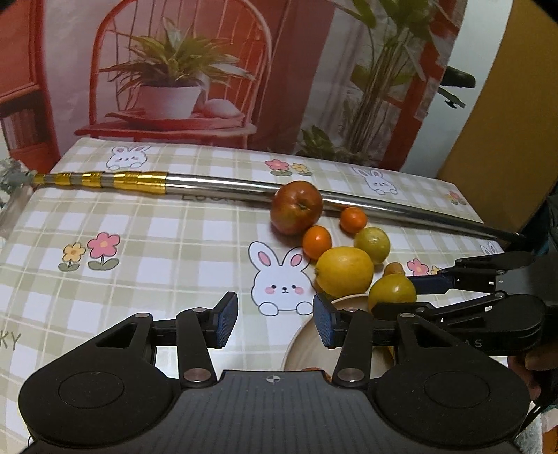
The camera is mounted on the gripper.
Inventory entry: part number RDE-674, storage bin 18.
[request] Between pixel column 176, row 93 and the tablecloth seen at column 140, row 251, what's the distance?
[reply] 42.0 centimetres.
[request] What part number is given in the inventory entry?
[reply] The part number is RDE-674.
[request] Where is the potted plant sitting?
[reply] It is on the seat of a red chair behind the table.
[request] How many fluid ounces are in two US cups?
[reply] Two US cups hold 16 US fluid ounces.
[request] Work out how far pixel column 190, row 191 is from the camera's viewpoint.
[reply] 32.3 centimetres.
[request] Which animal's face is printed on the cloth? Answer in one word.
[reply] Rabbit
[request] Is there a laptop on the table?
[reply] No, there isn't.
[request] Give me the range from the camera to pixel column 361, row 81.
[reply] 54.7 centimetres.
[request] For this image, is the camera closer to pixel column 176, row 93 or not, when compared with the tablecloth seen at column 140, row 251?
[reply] No.
